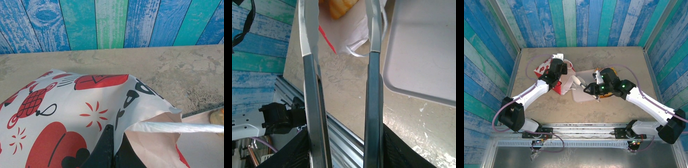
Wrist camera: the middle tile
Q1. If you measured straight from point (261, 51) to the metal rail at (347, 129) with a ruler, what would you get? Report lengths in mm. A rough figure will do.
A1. Somewhere around 513 mm.

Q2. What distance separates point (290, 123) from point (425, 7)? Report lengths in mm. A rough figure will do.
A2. 433 mm or so.

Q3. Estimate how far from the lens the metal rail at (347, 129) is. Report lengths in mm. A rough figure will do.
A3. Its depth is about 365 mm.

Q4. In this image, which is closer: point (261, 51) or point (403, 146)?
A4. The closer one is point (403, 146).

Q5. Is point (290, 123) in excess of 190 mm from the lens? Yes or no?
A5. yes

